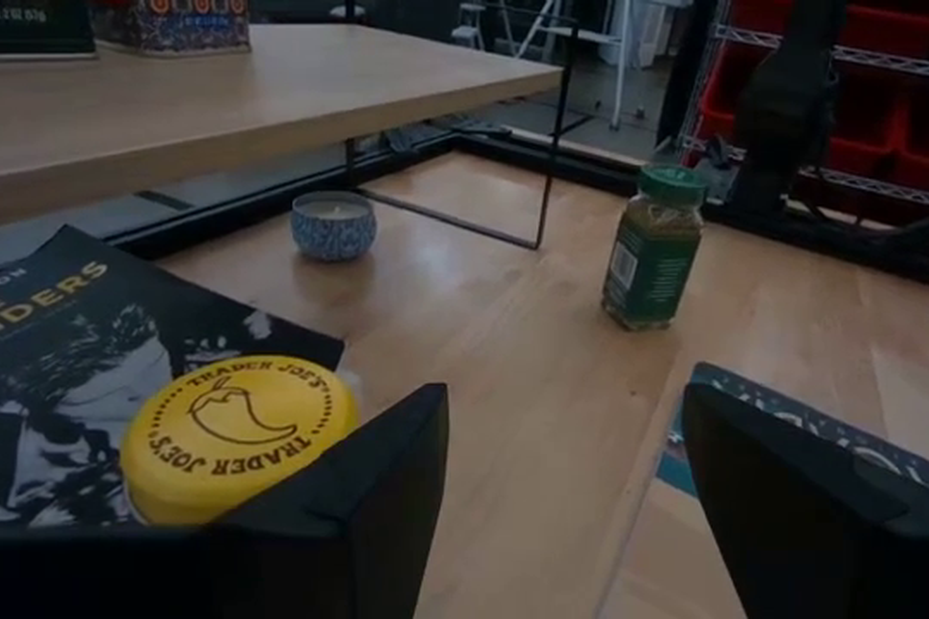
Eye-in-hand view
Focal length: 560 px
To avoid crossing, the arm entering from the image's right edge should take which object, the yellow cap near (246, 418) or the book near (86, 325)?
Answer: The yellow cap
Which side of the book, left or right, should a spoon go if it must sit between the book and the yellow cap near (246, 418) in the picture?
Answer: Right
Suppose a cable pulls the yellow cap near (246, 418) and the book toward the lens at the same speed. Does the book arrive first?
Answer: No
Moving your eyes downward from the top of the picture, which do you hit first: the yellow cap near (246, 418) or the book?
Answer: The book
